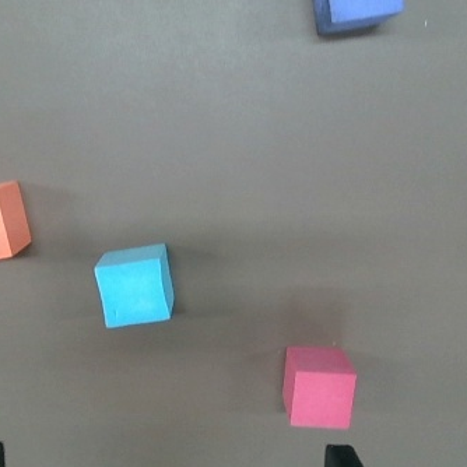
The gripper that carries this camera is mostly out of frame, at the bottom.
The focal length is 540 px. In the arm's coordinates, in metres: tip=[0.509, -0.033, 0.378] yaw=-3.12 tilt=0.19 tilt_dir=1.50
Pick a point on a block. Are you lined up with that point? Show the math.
Block: pixel (133, 277)
Spot straight below the gripper: (197, 209)
Gap right in the picture ≈ -0.057 m
Gap up in the picture ≈ -0.047 m
Picture right, in the arm's axes = (cos(yaw), sin(yaw)) = (cos(-3.12), sin(-3.12)) = (-1.000, -0.022)
Picture up, in the arm's axes = (-sin(yaw), cos(yaw)) = (0.022, -1.000)
Move = gap right × picture right + gap up × picture up = -0.057 × (-1.000, -0.022) + (-0.047) × (0.022, -1.000) = (0.056, 0.048) m
New position = tip + move = (0.509, -0.033) + (0.056, 0.048) = (0.565, 0.015) m
Length of the move = √(0.056² + 0.048²) = 0.074 m
Lined up (within 0.02 m)? 0.074 ≥ 0.02, so no
